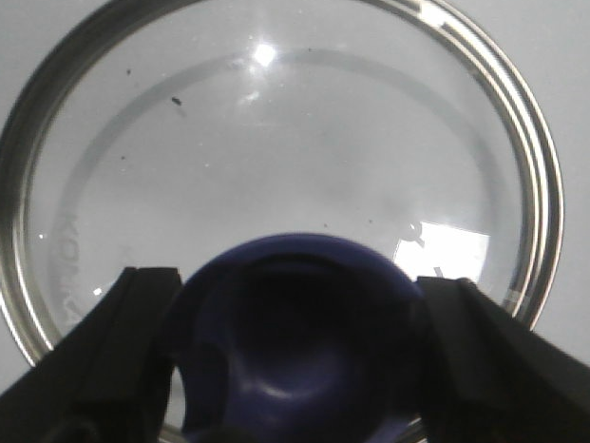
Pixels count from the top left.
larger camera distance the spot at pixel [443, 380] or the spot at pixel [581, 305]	The spot at pixel [581, 305].
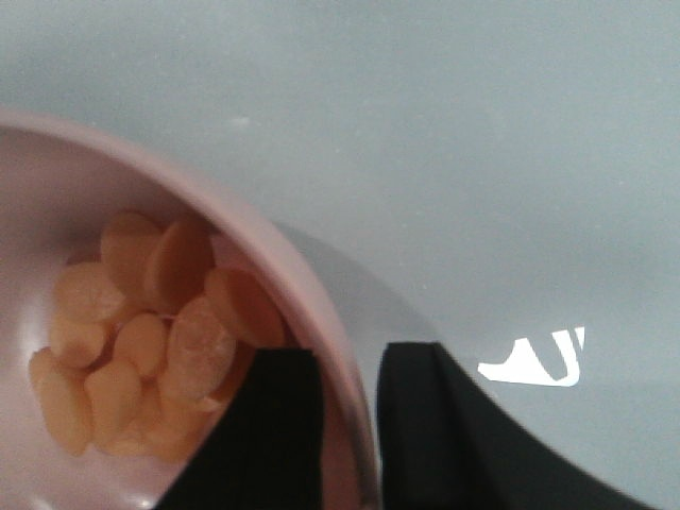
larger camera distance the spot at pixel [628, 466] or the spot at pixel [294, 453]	The spot at pixel [628, 466].
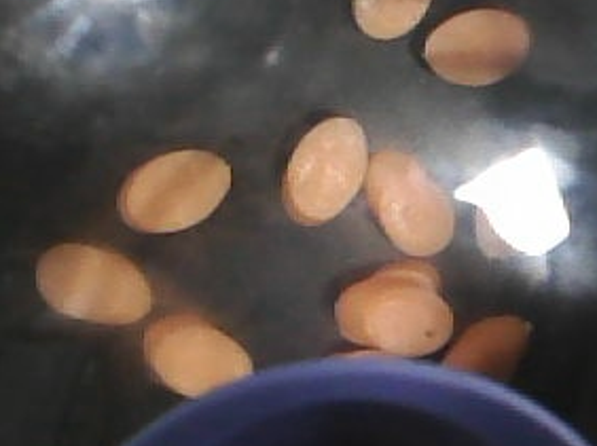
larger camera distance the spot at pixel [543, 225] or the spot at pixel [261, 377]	The spot at pixel [543, 225].
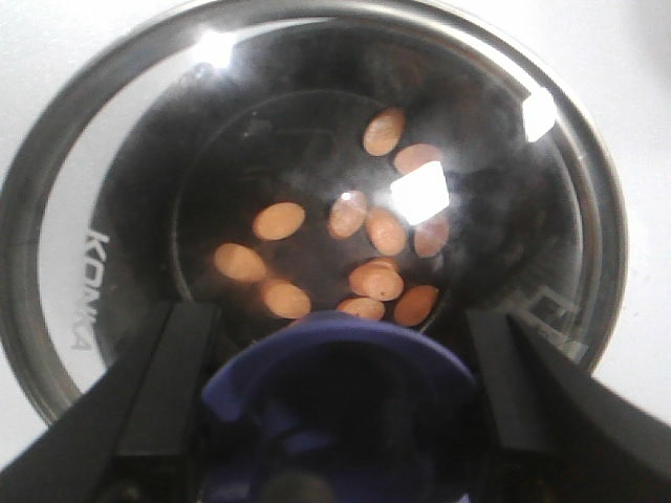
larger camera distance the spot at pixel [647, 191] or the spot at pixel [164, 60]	The spot at pixel [647, 191].
